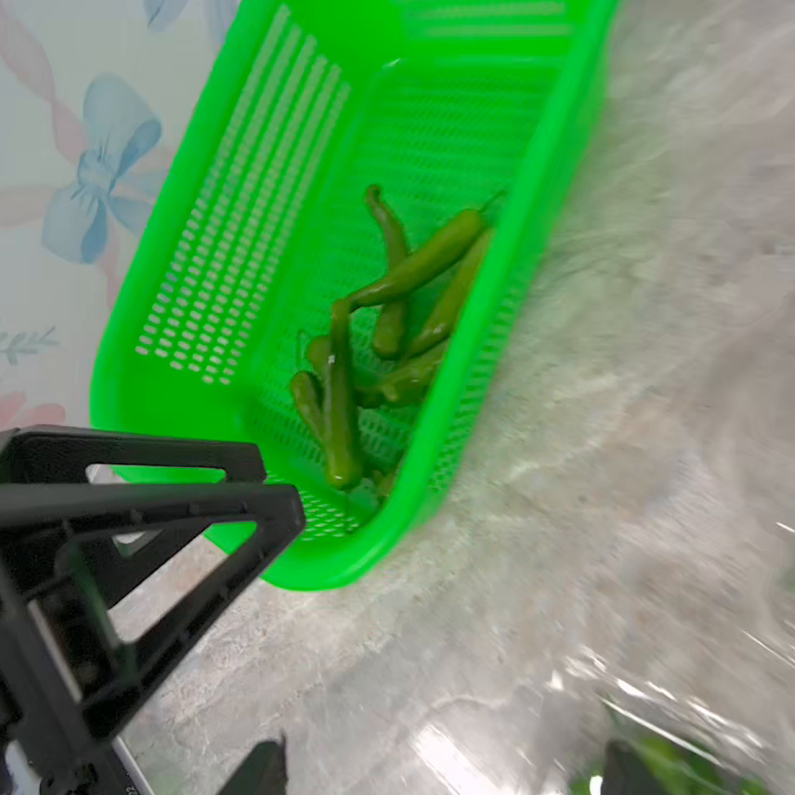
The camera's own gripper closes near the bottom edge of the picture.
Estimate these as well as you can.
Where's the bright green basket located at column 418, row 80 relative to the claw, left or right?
left
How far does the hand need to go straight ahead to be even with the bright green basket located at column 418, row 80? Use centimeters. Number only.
42.6
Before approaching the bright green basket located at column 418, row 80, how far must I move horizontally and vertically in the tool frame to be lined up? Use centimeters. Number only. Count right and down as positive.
(-2.9, -13.9)
